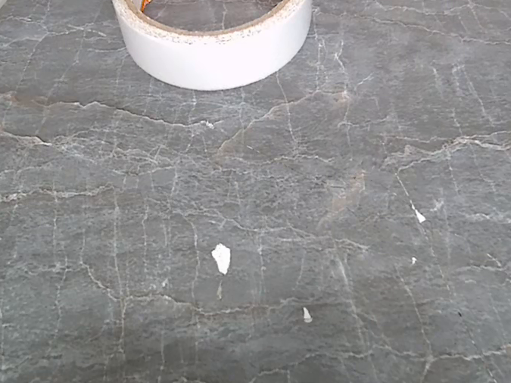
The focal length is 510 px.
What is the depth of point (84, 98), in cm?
22.4
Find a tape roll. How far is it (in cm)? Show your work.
Location: (224, 59)
Edge pixels: (113, 3), (311, 3)
Size in the image = 311 - 113 = 198 px
Actual size ~ 8.7 cm
Distance from the camera = focal length * actual size / size in the image = 510 * 8.7 / 198 = 22.4 cm
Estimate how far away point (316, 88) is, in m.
0.220
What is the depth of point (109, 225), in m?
0.186
